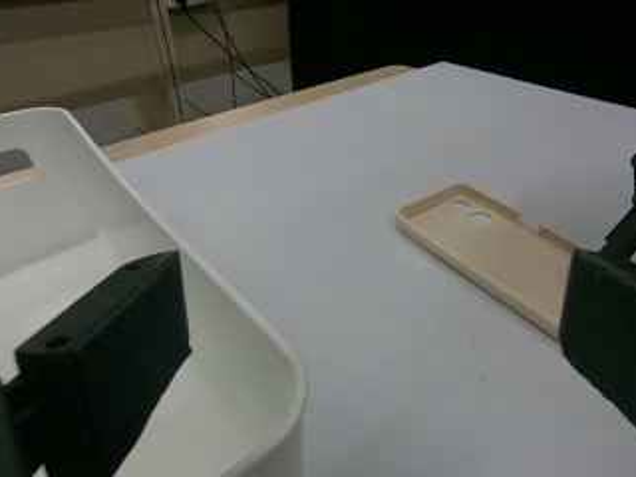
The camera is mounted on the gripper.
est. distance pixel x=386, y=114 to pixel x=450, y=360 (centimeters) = 35.5
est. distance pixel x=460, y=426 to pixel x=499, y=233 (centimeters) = 16.6
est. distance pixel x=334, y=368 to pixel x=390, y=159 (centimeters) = 24.6
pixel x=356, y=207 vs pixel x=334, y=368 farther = pixel x=356, y=207
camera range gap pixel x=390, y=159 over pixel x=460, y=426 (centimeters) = 21.7
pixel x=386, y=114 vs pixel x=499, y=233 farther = pixel x=386, y=114
